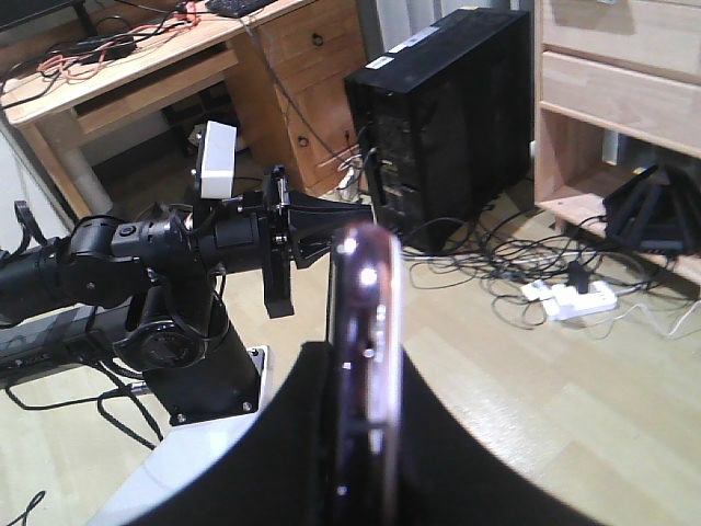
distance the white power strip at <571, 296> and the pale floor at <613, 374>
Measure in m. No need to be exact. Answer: Roughly 0.24 meters.
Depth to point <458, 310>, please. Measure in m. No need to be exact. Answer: 1.59 meters.
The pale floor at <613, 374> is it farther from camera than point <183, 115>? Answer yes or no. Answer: no
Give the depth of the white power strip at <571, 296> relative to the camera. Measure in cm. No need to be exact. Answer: 150 centimeters from the camera.
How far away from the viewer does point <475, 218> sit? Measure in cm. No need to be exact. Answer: It's roughly 187 centimeters from the lens.
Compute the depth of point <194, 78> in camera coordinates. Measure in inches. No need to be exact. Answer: I'd say 68 inches.
